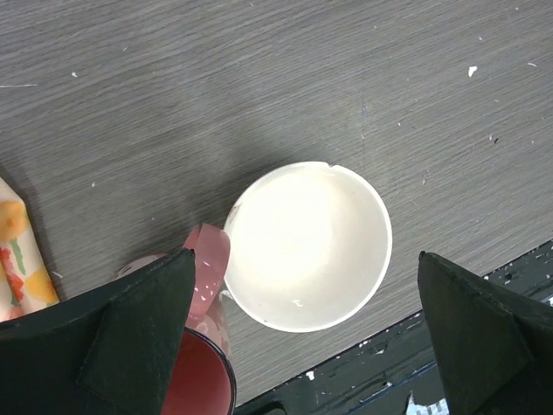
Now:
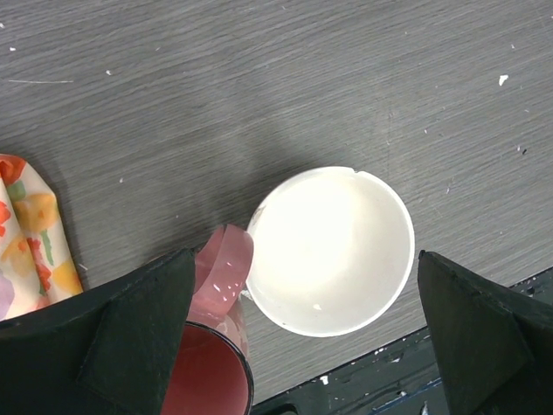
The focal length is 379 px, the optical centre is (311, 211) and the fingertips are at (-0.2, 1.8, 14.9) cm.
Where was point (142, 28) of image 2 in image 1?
[108, 28]
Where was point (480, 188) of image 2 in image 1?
[454, 178]
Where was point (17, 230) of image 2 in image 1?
out of view
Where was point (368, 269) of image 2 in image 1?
[347, 263]
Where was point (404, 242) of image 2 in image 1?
[382, 235]
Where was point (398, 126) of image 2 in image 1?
[372, 119]
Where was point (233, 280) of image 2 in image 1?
[211, 279]
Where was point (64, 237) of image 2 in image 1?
[35, 244]
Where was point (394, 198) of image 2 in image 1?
[370, 192]
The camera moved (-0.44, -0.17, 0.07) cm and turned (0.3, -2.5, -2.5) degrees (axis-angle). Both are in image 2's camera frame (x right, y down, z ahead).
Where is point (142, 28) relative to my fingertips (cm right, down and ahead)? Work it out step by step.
Match in image 1: (108, 28)
Lens distortion: small
With the camera's turn undone = (108, 28) rotated by (-0.3, 2.5, 2.5) degrees = (137, 26)
Parallax in x = 137 − 142 = -5 px, too small to triangulate
Estimated depth ≈ 25.0 cm
Right of the camera ≈ -11.3 cm
Down from the camera ≈ -12.2 cm
Offset = (right, down, depth) − fingertips = (-11.3, -12.2, 25.0) − (-0.2, 1.8, 14.9) = (-11.1, -14.0, 10.1) cm
Is that point where the fingertips would close? no
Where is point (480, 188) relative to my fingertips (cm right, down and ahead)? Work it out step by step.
Match in image 1: (454, 178)
Lens distortion: small
With the camera's turn undone = (454, 178) rotated by (-0.3, 2.5, 2.5) degrees = (474, 186)
Parallax in x = 474 − 480 = -6 px, too small to triangulate
Estimated depth ≈ 33.4 cm
Right of the camera = (x − centre x) × depth / focal length = (480 − 311) × 33.4 / 379 = 14.9 cm
Down from the camera = (y − centre y) × depth / focal length = (188 − 211) × 33.4 / 379 = -2.0 cm
Offset = (right, down, depth) − fingertips = (14.9, -2.0, 33.4) − (-0.2, 1.8, 14.9) = (15.1, -3.8, 18.5) cm
Is that point where the fingertips would close? no
